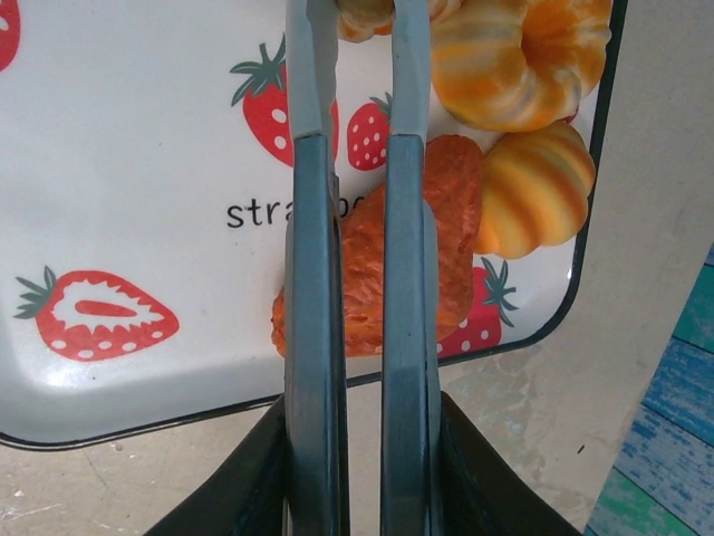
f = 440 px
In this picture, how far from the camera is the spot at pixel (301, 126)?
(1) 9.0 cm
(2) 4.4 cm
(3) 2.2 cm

1

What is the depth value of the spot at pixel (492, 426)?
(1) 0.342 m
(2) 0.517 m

1

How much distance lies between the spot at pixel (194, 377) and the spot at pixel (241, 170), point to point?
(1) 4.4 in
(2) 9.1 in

1

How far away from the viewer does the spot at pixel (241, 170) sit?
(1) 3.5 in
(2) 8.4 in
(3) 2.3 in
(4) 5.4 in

2

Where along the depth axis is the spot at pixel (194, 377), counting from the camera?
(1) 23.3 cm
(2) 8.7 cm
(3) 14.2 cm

1

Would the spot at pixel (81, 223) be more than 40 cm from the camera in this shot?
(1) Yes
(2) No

2

